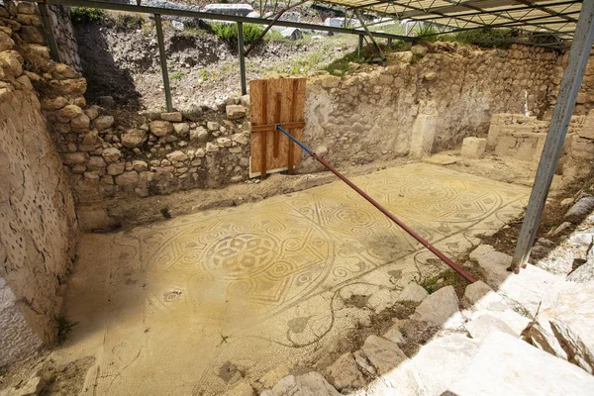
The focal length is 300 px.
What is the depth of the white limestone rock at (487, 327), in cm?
184.8
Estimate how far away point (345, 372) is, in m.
1.99
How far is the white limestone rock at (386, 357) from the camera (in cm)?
203.3
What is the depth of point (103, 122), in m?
4.43
